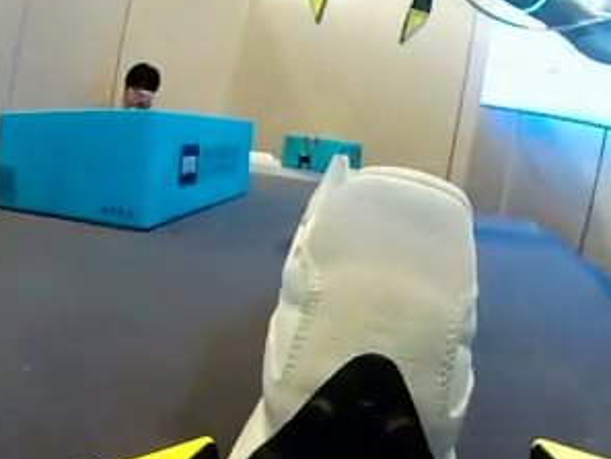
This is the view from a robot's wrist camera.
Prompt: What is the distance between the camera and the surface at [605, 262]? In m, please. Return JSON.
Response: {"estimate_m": 1.87}

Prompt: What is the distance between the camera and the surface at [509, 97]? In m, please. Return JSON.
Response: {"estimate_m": 1.87}

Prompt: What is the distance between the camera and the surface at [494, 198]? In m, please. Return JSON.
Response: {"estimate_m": 2.19}

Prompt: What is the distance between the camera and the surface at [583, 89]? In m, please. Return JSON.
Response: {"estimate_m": 1.59}

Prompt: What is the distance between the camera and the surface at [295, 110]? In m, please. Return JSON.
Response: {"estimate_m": 2.64}

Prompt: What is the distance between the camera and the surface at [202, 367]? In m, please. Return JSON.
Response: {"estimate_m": 0.23}

